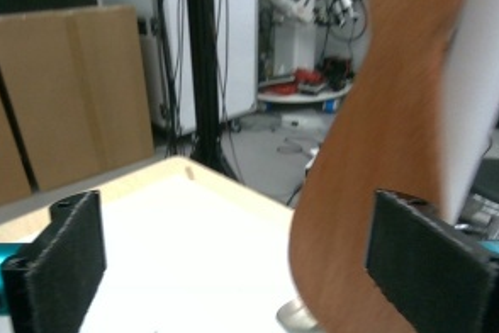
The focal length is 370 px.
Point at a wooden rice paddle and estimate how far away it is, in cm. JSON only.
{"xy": [381, 148], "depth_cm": 12.6}
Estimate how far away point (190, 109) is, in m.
2.265
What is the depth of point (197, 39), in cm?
144.2
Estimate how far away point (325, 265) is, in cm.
16.6
